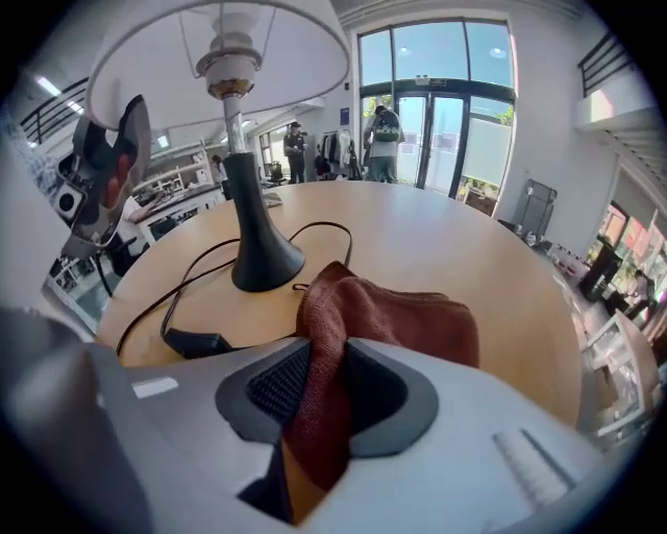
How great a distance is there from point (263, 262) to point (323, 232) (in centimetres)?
13.4

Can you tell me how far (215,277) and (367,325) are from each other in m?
0.197

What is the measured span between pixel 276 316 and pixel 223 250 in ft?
0.599

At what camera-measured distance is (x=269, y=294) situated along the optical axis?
6.19 inches

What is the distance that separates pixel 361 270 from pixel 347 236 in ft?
0.289

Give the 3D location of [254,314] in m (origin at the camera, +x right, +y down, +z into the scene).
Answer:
(-0.074, 0.050, 0.138)

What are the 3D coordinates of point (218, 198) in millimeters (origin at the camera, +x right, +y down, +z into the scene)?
(-1032, -577, 1182)

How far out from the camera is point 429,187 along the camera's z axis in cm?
293.2

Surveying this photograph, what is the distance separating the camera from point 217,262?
0.691 feet

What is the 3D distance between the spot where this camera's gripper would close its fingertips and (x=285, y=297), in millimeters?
65

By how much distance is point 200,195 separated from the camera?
3.461 feet

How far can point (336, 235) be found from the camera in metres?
0.257

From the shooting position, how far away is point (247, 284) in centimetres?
16.0

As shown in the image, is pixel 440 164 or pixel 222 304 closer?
pixel 222 304

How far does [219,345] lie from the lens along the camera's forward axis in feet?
0.292

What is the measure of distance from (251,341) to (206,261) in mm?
181

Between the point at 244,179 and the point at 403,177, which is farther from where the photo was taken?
the point at 403,177

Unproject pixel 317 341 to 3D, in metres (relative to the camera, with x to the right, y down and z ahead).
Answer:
(-0.010, 0.054, 0.100)

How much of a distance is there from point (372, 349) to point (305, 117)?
5.396 meters

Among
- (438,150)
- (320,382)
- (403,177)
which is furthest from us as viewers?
(403,177)

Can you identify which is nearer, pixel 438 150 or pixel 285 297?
pixel 285 297

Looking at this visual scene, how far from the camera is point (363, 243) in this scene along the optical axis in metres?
0.231

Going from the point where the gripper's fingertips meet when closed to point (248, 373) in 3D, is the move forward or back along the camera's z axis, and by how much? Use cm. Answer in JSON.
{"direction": "back", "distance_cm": 5.3}

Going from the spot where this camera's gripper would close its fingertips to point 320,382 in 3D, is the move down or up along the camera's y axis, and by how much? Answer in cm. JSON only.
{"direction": "down", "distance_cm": 2.7}

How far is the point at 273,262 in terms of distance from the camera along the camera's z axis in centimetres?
16.0

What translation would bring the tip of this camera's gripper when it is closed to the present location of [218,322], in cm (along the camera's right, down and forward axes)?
(-10.4, 0.6, 2.1)

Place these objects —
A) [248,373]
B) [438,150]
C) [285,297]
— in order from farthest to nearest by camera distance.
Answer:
[438,150], [285,297], [248,373]
